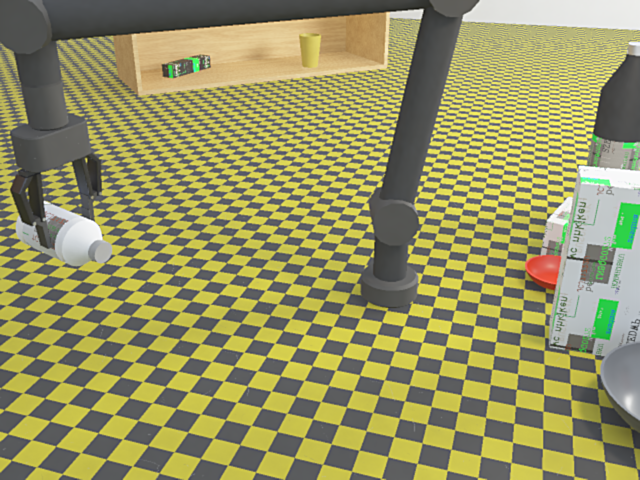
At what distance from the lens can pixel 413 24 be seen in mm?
3322

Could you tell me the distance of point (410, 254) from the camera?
3.583ft

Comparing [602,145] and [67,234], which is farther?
[602,145]

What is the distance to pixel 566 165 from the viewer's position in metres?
1.480

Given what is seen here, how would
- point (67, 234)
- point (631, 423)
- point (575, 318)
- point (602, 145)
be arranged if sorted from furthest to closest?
point (602, 145), point (67, 234), point (575, 318), point (631, 423)

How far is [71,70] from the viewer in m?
2.331

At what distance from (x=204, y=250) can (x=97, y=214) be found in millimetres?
263

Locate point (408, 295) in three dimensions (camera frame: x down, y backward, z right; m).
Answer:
(0.079, -0.939, 0.125)

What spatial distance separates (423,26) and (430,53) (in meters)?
0.033

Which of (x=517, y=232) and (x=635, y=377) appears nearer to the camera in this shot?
(x=635, y=377)

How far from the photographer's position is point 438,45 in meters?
0.797

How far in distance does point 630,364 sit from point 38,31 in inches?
30.99

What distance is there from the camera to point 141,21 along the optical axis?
2.515 ft

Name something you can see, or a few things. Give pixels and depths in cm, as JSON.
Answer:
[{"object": "bottle", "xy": [68, 237], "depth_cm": 88.9}]

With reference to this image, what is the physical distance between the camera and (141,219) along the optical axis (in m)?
1.210

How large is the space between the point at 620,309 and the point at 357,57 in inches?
73.58

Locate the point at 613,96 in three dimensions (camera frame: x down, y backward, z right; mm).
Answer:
(-240, -1111, 491)

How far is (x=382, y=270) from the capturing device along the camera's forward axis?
3.073 feet
